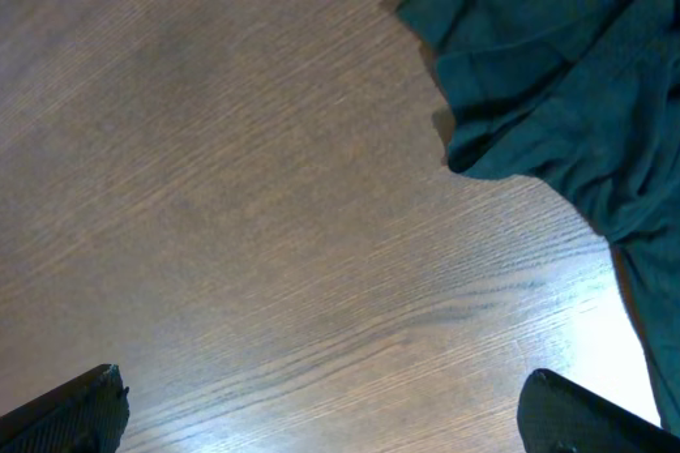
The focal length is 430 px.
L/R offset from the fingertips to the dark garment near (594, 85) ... 154 millimetres right
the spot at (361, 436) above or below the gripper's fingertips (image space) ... below
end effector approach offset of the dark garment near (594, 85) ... 182 millimetres
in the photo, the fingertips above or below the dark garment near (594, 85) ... below
